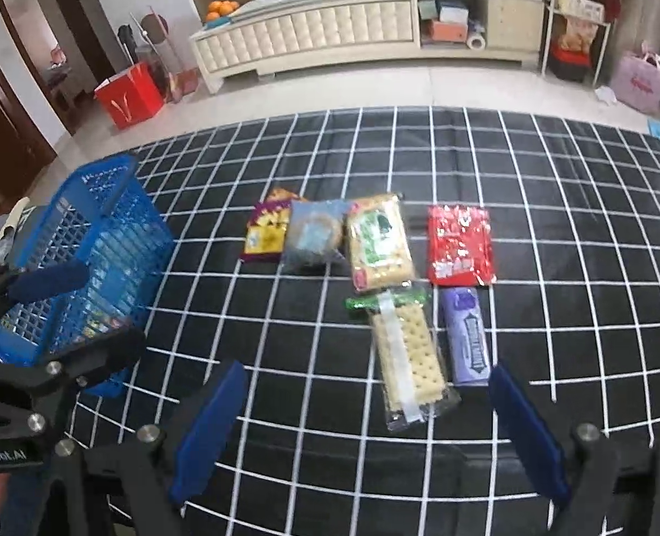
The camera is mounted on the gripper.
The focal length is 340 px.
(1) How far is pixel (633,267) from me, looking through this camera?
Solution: 234 millimeters
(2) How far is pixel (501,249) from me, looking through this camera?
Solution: 284 millimeters
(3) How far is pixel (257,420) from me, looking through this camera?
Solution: 253 millimeters
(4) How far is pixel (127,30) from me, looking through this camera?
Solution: 1402 millimeters
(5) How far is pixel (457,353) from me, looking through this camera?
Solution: 231 millimeters
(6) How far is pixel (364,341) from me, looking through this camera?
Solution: 271 millimeters
